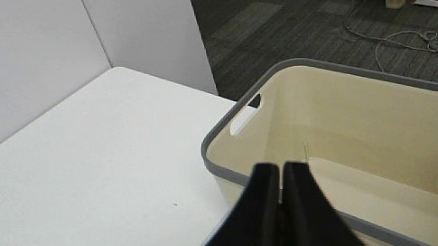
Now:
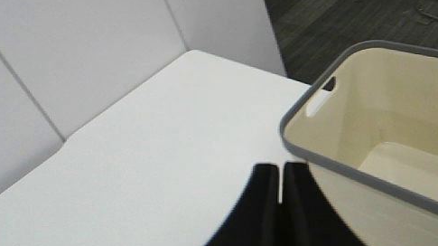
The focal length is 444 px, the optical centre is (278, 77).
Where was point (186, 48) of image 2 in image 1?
[110, 64]
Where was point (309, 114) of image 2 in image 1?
[233, 132]
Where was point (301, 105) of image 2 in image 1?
[225, 122]
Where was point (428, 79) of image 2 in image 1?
[348, 95]
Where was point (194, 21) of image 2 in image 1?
[119, 35]
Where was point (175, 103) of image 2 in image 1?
[96, 122]
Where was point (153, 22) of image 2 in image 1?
[74, 36]
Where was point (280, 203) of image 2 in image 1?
on the gripper
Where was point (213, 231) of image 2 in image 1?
out of view
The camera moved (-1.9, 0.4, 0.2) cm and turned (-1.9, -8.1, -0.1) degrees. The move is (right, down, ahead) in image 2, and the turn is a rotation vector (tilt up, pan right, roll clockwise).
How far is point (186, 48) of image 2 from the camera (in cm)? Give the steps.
Same point in image 1: (110, 64)
Lens distortion: small
Without the rotation = (110, 64) rotated by (1.9, 8.1, 0.1) degrees = (178, 50)
Shift in x = 178 − 186 = -8 px, too small to triangulate
Depth ≈ 129.6 cm
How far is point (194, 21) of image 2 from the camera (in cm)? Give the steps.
Same point in image 1: (119, 35)
Lens distortion: small
Without the rotation = (119, 35) rotated by (1.9, 8.1, 0.1) degrees = (186, 22)
Shift in x = 186 − 194 = -8 px, too small to triangulate
Depth ≈ 130.3 cm
